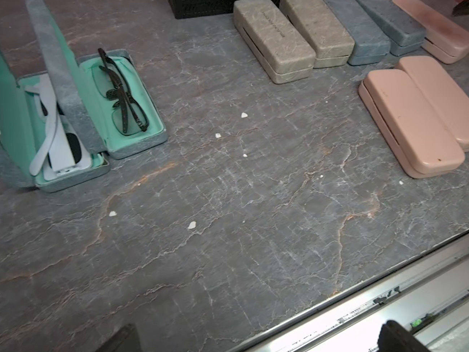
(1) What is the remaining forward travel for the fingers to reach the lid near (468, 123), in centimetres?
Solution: Approx. 26.8 cm.
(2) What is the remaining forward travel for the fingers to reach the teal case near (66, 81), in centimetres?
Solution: Approx. 16.2 cm.
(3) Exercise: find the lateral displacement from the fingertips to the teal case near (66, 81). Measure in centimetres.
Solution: About 16.3 cm left.
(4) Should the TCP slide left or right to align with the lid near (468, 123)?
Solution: Confirmed: right.
